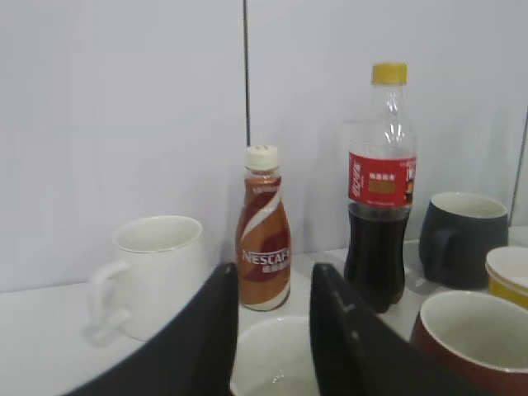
The distance between the lens and the reddish-brown mug is 294 mm.
To line the gripper up with the black cup, it needs to move 205 mm right.
Aligning the TCP with the reddish-brown mug requires a shift to the right.
In the eye-in-hand camera, the up/down gap between the gripper's aim and the reddish-brown mug is 128 mm down.
I need to move sideways to line up with the cola bottle @ (382, 154), and the move is 101 mm right.
Counting only the direction the gripper points, the cola bottle @ (382, 154) is ahead of the jaw tips by 249 mm.
